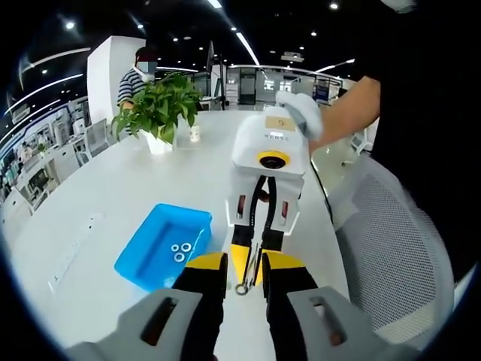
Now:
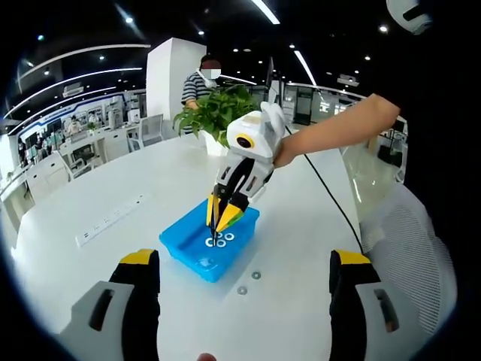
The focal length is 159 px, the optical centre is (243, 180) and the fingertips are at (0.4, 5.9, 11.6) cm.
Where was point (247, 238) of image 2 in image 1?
[204, 244]
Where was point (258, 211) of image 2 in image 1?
[209, 213]
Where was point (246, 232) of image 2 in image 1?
[203, 239]
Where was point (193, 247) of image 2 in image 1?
[152, 268]
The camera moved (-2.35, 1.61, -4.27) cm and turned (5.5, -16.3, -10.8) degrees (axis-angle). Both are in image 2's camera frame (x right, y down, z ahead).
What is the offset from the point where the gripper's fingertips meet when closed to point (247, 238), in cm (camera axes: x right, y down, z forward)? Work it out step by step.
In image 1: (204, 244)
Lens distortion: too large to triangulate
Depth: about 29.7 cm
Right of the camera: about 0.9 cm
Down from the camera: about 11.2 cm
From the fingertips = (right, down, depth) - fingertips = (0.9, 11.2, 29.7) - (0.4, 5.9, 11.6) = (0.5, 5.3, 18.1) cm
Between the fingers? no
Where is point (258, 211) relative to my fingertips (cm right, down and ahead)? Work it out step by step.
In image 1: (209, 213)
Lens distortion: small
Corrected for the turn = (209, 213) rotated by (-5.5, 16.3, 10.8) degrees = (247, 225)
Parallax in y = 225 - 211 = 14 px
Pixels from centre = 225 - 180 = 45 px
Depth = (focal length * move down - pixels from centre * move ahead) / parallax = (159 * 1.61 - 45 * (-4.27)) / 14 = (255.99 - (-192.15)) / 14 = 448.14 / 14 = 32.0 cm
Right of the camera = (x - centre x) * depth / focal length = (258 - 243) * 32.0 / 159 = 3.0 cm
Down from the camera = (y - centre y) * depth / focal length = (211 - 180) * 32.0 / 159 = 6.2 cm
From the fingertips = (right, down, depth) - fingertips = (3.0, 6.2, 32.0) - (0.4, 5.9, 11.6) = (2.6, 0.3, 20.4) cm
Between the fingers? no
